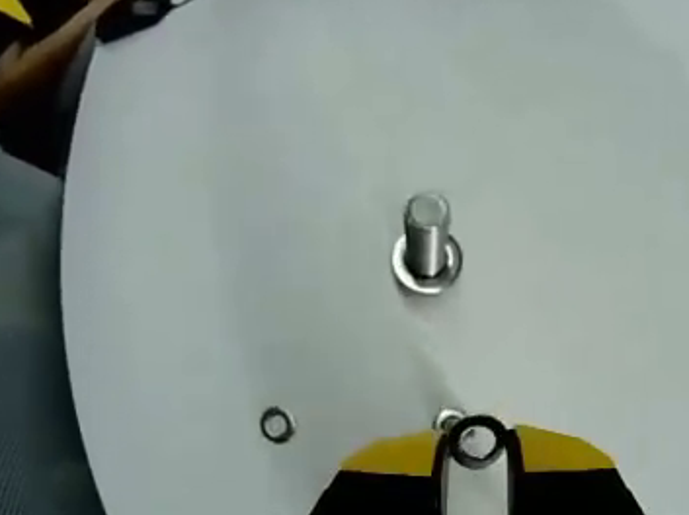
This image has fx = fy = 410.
Question: Please compare the loose washer located at x=276, y=424 and the thick stud located at x=428, y=242 and say which is nearer to the camera.
A. the thick stud
B. the loose washer
Answer: A

Question: Please tell me the depth of the spot at x=455, y=153 as seen from the camera.
A. 49 cm
B. 12 cm
C. 25 cm
Answer: C

Question: Is the spot at x=338, y=90 less than 10 cm away from where the picture was taken?
A. Yes
B. No
Answer: B

Question: In three-dimensional space, how far apart are the thick stud located at x=428, y=242 and the loose washer located at x=276, y=424?
A. 12 cm
B. 26 cm
Answer: A

Question: Roughly how far is the spot at x=172, y=57 from the spot at x=455, y=153 in the actual scene?
A. 16 cm
B. 29 cm
C. 53 cm
Answer: B

Question: Can you tell me which is farther away, the spot at x=346, y=71 or the spot at x=481, y=231?
A. the spot at x=346, y=71
B. the spot at x=481, y=231
Answer: A

Question: Would you say the spot at x=282, y=514 is behind the spot at x=432, y=28, depth-wise, from the camera's view?
A. Yes
B. No
Answer: B

Question: How far does the spot at x=172, y=57 lie from the point of view of this shot?
A. 34 cm
B. 16 cm
Answer: A

